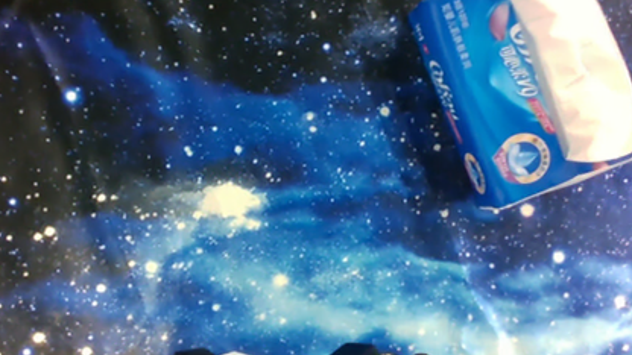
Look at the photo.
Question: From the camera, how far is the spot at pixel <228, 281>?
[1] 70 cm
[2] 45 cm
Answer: 2

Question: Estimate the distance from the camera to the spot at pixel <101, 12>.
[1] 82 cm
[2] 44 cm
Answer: 2

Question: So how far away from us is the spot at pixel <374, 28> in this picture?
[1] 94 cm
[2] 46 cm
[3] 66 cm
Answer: 2

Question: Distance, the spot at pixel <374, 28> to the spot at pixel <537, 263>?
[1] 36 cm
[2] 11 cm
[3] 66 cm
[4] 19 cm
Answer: 4

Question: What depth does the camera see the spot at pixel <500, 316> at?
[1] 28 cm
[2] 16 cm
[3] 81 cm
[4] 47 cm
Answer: 4

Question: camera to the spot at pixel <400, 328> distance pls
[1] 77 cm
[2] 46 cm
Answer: 2

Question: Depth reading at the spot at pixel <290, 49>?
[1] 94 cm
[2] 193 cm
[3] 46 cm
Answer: 3

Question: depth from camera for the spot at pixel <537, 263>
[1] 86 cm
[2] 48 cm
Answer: 2

